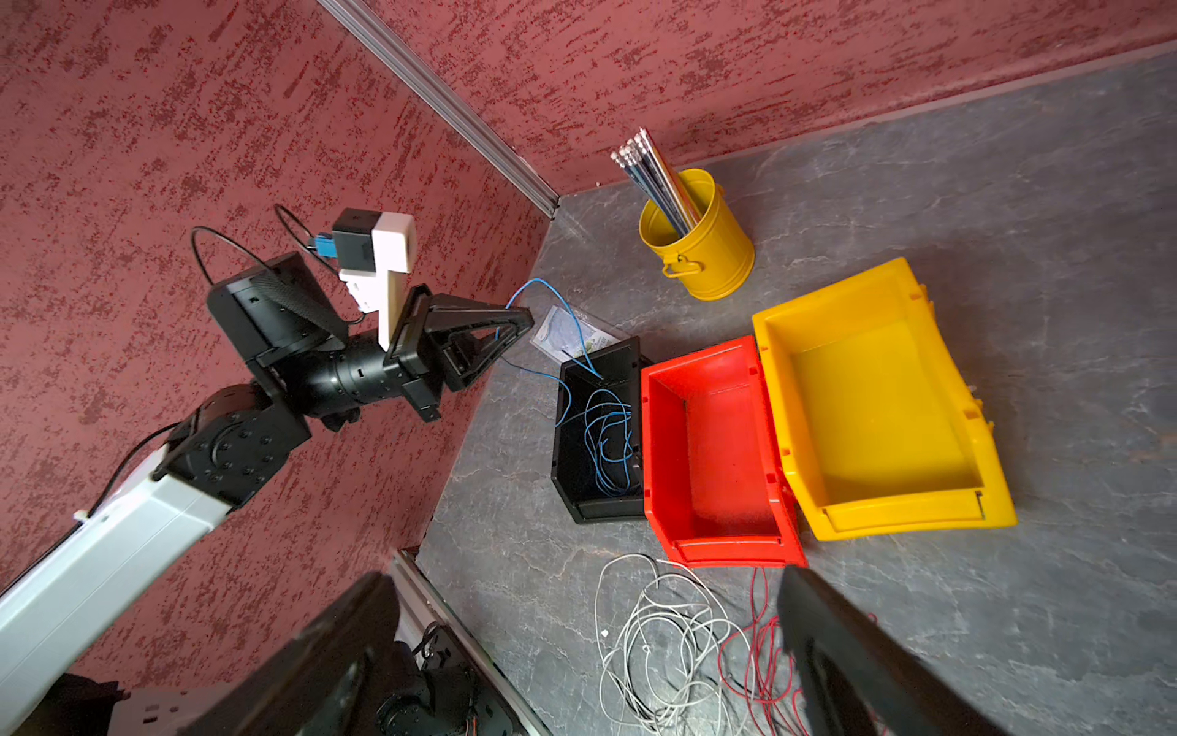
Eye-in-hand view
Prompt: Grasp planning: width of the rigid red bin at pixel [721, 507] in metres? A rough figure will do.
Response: approx. 0.12 meters

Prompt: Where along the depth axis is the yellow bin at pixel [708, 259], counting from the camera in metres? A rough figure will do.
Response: approx. 0.46 meters

